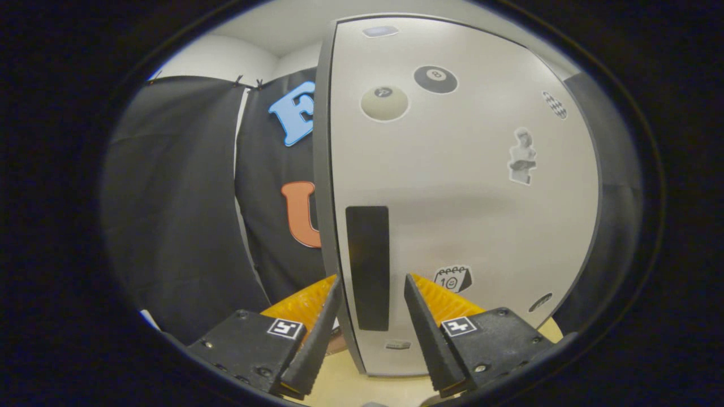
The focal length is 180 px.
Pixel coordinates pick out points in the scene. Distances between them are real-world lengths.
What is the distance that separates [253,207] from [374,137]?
0.945 metres

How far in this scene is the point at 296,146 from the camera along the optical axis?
0.803 metres

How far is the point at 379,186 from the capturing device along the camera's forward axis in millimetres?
140

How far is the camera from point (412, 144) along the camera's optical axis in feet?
0.433

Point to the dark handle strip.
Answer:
(367, 265)

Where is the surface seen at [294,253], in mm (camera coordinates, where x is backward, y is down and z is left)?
(-840, 278, 368)

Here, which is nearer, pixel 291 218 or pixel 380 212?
pixel 380 212

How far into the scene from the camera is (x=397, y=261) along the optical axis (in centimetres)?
14.2

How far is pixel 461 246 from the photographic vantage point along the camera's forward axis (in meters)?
0.133

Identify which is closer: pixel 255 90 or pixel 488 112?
pixel 488 112

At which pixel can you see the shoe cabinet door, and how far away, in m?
(464, 187), 0.129 m

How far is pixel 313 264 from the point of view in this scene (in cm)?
83.2

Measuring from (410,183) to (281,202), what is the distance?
2.711 feet

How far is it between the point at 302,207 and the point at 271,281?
1.942 feet

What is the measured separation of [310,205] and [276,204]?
0.204 m

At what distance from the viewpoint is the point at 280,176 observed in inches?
32.21

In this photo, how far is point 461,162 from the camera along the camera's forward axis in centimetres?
12.6

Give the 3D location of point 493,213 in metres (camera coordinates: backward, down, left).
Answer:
(-0.125, 0.008, -0.105)
